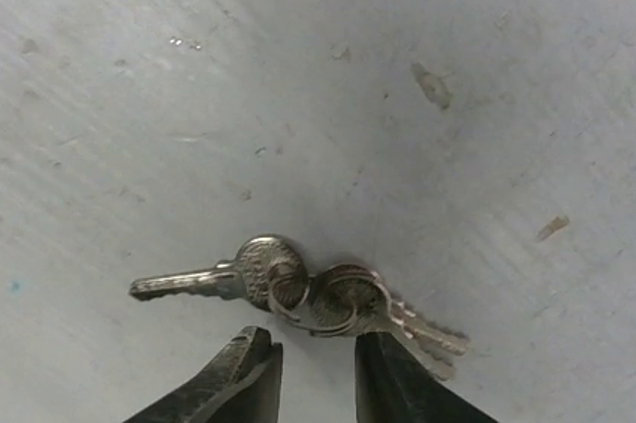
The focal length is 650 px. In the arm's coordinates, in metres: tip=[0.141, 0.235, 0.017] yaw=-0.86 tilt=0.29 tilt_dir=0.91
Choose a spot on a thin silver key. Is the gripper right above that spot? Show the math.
Thin silver key: at (356, 307)
Going straight down, the gripper lands at: (317, 312)
Gap right in the picture ~ 0.009 m
Gap up in the picture ~ 0.003 m
Picture right, in the arm's axes = (cos(yaw), sin(yaw)) = (cos(-0.86), sin(-0.86)) = (0.652, -0.758)
Picture up, in the arm's axes = (-sin(yaw), cos(yaw)) = (0.758, 0.652)
Move = gap right * picture right + gap up * picture up = 0.009 * (0.652, -0.758) + 0.003 * (0.758, 0.652) = (0.008, -0.005) m
Target = tip + move = (0.141, 0.235) + (0.008, -0.005) = (0.149, 0.230) m
Length of the move = sqrt(0.008**2 + (-0.005)**2) = 0.009 m
Lined up (within 0.02 m)? 0.009 < 0.02, so yes
